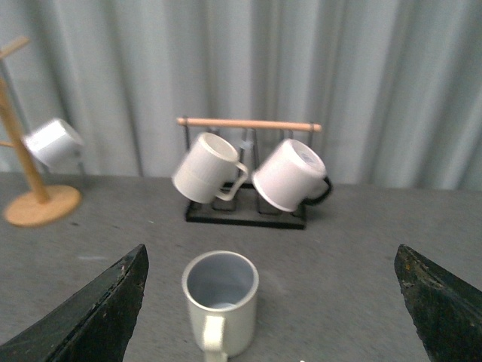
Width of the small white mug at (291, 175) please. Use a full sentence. The real width of the small white mug at (291, 175) is roughly 12 cm.
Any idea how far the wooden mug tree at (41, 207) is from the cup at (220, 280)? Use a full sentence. The cup at (220, 280) lies at a distance from the wooden mug tree at (41, 207) of about 43 cm.
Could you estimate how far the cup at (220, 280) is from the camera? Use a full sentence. The z-distance from the camera to the cup at (220, 280) is 38 cm.
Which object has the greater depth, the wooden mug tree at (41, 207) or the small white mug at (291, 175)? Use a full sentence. For the wooden mug tree at (41, 207) versus the small white mug at (291, 175), the deeper object is the wooden mug tree.
